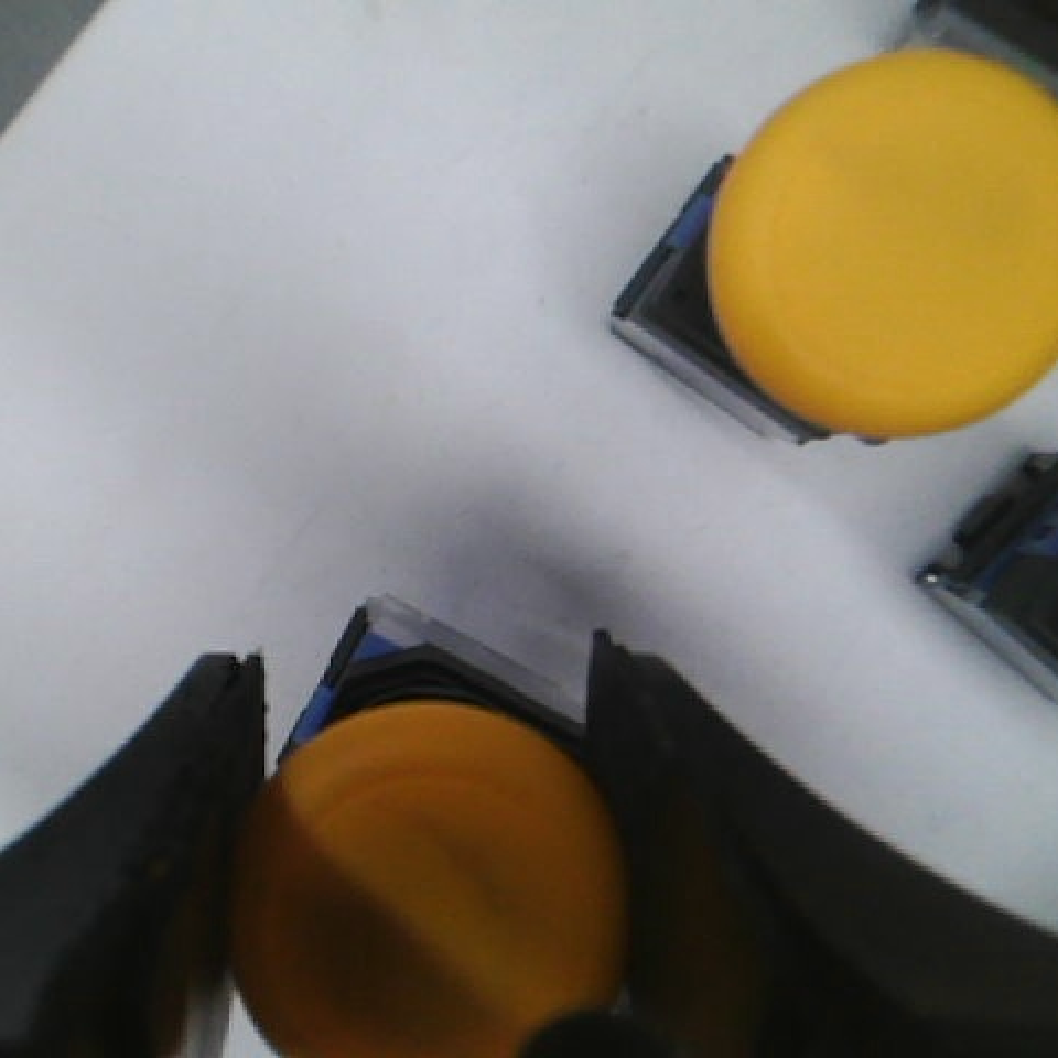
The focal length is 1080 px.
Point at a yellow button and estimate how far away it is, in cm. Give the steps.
Pixel: (909, 225)
Edges: (848, 69), (966, 422)
Apparent span = sqrt((966 - 848)^2 + (422 - 69)^2) = 372 px
Actual span ≈ 3.7 cm
Depth = focal length * actual span / apparent span = 1080 * 3.7 / 372 = 10.7 cm
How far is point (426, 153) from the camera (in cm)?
18.4
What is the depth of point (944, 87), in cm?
10.5
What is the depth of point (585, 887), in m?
0.102
